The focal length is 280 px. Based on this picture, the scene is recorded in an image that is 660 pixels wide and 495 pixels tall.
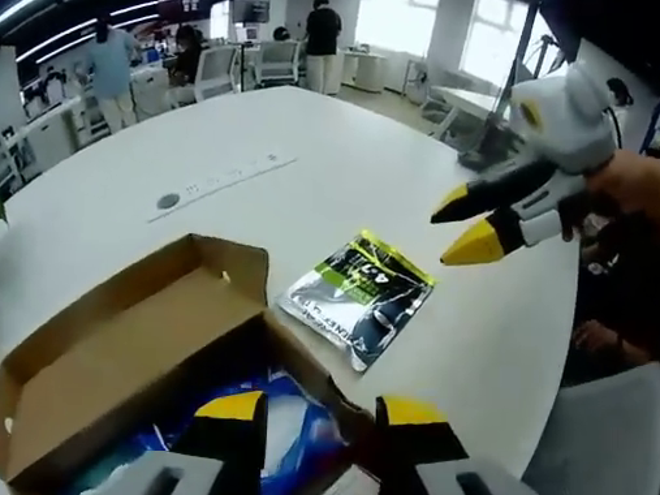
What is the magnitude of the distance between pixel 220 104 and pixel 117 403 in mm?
911

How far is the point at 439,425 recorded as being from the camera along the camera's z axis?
7.6 centimetres

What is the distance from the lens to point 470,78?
3135mm

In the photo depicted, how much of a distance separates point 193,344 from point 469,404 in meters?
0.257

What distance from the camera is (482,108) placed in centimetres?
156.1

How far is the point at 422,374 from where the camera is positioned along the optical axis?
24.1 cm

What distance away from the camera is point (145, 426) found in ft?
0.419

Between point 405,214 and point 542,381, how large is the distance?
32.0 centimetres

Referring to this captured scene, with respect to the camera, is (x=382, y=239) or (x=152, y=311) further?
(x=382, y=239)

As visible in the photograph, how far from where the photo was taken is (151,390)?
0.414 ft

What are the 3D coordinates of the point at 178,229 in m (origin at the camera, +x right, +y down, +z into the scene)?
(-0.212, -0.028, 0.344)

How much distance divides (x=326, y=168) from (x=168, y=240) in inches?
11.89

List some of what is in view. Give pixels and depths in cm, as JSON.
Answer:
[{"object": "brown cardboard lid", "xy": [102, 321], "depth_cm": 20.7}, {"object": "white table", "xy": [284, 151], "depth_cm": 53.3}, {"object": "open shoe box", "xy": [121, 366], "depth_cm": 14.2}]

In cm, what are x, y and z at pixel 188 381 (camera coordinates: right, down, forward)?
(-9.3, 8.6, 14.7)

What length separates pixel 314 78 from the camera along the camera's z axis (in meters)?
2.982

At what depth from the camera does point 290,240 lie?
1.154ft

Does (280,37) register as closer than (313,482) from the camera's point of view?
No

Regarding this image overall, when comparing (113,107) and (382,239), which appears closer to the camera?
(382,239)
